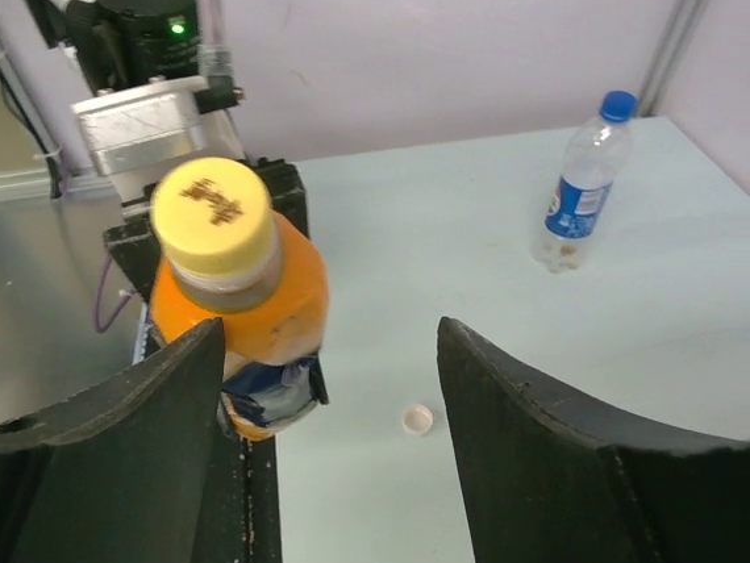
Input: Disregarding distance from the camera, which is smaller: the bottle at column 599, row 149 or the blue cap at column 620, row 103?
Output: The blue cap.
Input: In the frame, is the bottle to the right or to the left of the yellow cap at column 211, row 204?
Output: Right.
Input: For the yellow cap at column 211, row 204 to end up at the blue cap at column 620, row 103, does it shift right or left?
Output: Right.
